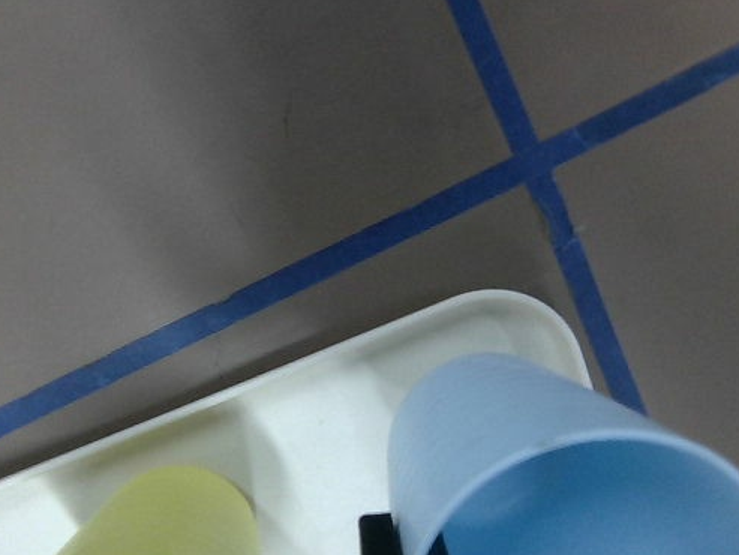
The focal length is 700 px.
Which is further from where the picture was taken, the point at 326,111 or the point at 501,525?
the point at 326,111

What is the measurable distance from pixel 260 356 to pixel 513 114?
0.441 feet

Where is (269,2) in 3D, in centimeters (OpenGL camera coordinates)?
(-3.5, 9.7, -25.0)

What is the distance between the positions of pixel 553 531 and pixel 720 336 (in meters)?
0.139

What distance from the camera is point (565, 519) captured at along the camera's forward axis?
205 millimetres

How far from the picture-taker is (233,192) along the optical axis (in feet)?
0.860

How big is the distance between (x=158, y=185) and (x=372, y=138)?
81 millimetres

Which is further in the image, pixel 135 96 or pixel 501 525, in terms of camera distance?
pixel 135 96

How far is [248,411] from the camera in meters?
0.276

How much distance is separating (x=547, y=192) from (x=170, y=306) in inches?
6.01

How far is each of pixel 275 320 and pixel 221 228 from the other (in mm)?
41

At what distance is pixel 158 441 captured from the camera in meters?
0.273

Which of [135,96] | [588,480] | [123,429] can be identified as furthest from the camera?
[123,429]

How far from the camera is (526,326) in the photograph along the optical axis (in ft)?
0.925

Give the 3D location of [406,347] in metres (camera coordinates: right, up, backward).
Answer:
(0.015, -0.028, -0.278)

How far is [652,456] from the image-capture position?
18.3 cm

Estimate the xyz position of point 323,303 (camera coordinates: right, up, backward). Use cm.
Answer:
(-1.8, -1.0, -27.4)

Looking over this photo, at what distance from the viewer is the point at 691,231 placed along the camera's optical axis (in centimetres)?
28.5

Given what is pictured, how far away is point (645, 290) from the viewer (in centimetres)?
28.8

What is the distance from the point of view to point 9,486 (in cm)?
26.5

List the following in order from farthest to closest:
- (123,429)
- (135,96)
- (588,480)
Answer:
(123,429) → (135,96) → (588,480)

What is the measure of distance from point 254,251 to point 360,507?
11.6cm
